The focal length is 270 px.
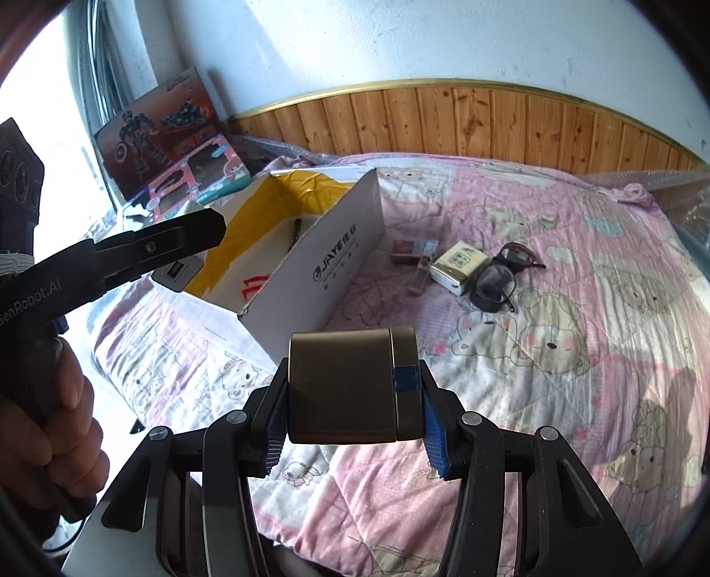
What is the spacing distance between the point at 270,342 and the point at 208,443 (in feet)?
0.661

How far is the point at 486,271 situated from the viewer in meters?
0.330

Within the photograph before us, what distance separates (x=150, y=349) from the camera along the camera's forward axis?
38.6 centimetres

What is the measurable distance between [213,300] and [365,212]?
29.2 centimetres

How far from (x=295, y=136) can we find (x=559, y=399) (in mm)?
930

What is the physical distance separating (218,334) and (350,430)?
0.278 metres

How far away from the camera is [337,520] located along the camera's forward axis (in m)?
0.186

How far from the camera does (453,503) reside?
176mm

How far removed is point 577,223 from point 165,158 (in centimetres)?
120.0

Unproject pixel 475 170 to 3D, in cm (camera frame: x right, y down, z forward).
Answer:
(30.9, -30.9, 58.3)

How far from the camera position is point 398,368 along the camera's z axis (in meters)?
0.097

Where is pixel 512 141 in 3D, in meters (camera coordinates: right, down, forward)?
(0.401, -0.380, 0.518)

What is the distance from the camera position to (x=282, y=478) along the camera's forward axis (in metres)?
0.222

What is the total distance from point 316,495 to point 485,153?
76.7 centimetres

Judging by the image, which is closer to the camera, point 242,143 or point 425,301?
point 425,301

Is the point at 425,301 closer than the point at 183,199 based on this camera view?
Yes

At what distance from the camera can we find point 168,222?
0.305ft

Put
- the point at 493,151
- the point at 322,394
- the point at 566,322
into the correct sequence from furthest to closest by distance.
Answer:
the point at 493,151 → the point at 566,322 → the point at 322,394

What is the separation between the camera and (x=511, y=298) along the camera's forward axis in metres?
0.316

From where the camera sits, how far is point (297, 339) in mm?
109

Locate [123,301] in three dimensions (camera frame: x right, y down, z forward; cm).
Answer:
(-55.2, 1.6, 49.2)

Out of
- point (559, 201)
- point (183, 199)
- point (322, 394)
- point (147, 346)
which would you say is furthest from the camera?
point (183, 199)

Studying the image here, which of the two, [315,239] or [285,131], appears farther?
[285,131]
